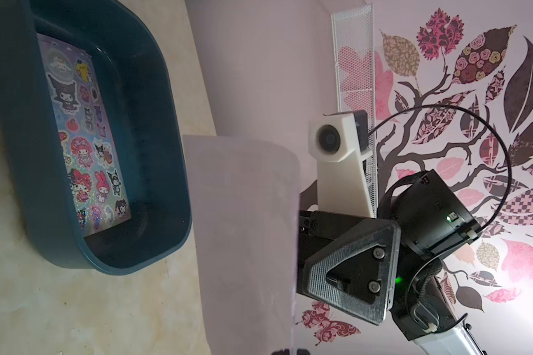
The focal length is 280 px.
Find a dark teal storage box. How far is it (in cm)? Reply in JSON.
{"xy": [59, 6], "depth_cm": 25.3}
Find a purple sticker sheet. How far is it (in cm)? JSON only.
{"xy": [75, 96], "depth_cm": 27.3}
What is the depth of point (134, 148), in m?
0.351
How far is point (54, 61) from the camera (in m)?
0.256
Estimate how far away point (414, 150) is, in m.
0.640
